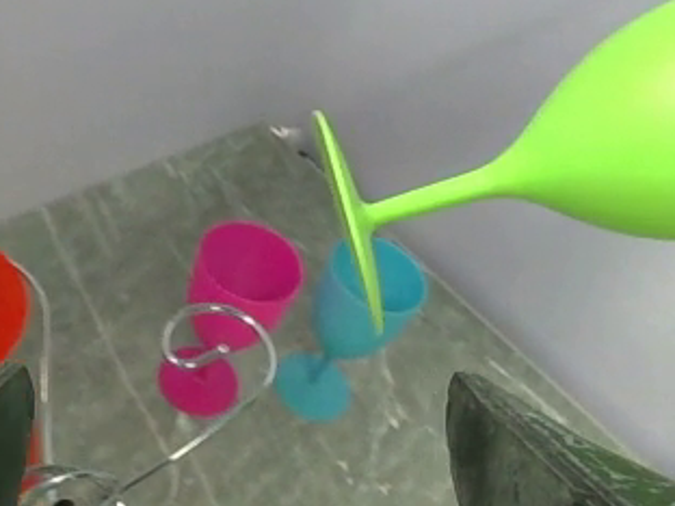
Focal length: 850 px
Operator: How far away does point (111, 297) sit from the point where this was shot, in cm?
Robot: Along the camera's viewing axis, point (111, 297) is 78.3 cm out.
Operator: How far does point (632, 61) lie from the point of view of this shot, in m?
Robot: The estimated depth of point (632, 61) from the camera is 0.258 m.
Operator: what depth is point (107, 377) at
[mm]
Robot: The distance from the camera to point (107, 377) is 722 mm.
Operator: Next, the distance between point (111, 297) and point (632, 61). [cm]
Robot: From point (111, 297) to point (632, 61) it is 61.2 cm.
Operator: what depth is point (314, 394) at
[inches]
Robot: Along the camera's viewing axis, point (314, 394) is 31.2 in out.
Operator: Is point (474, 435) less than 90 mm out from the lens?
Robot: nope
